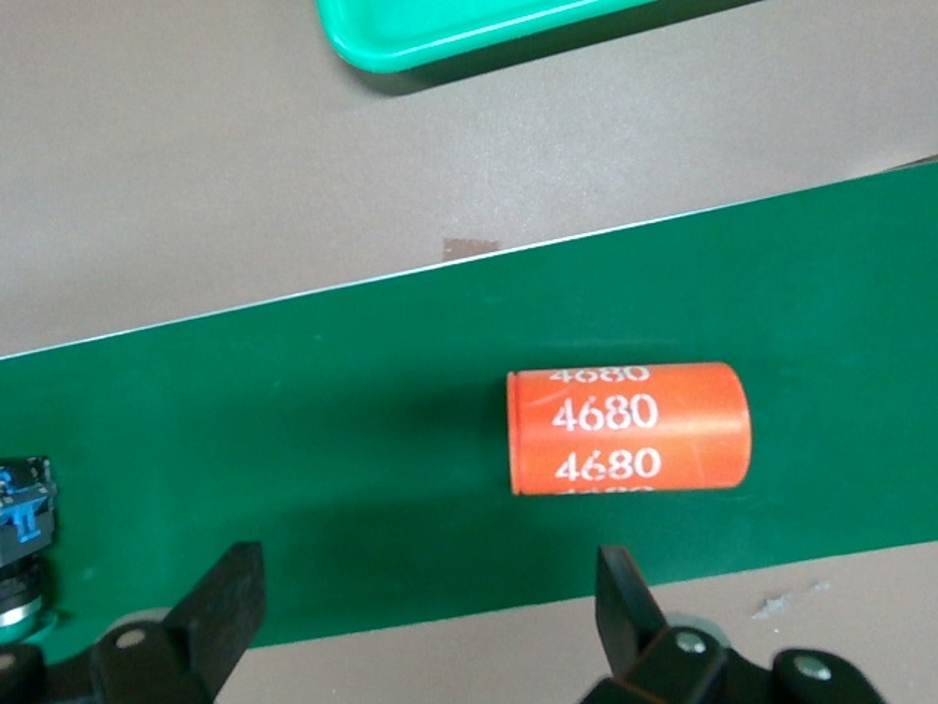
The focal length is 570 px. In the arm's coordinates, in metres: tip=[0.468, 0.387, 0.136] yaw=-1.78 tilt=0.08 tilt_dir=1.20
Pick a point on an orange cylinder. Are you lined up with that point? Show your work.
Orange cylinder: pixel (660, 426)
Spot straight below the gripper: (458, 481)
Error right in the image ≈ 0.068 m
Error up in the image ≈ 0.034 m
Image right, in the arm's axes = (cos(yaw), sin(yaw)) = (cos(-1.78), sin(-1.78)) = (-0.208, -0.978)
Image up, in the arm's axes = (-sin(yaw), cos(yaw)) = (0.978, -0.208)
Move = error right × image right + error up × image up = 0.068 × (-0.208, -0.978) + 0.034 × (0.978, -0.208) = (0.019, -0.074) m
Target = tip + move = (0.468, 0.387) + (0.019, -0.074) = (0.487, 0.313) m
Length of the move = √(0.019² + (-0.074)²) = 0.076 m
Lined up (within 0.02 m)? 0.076 ≥ 0.02, so no
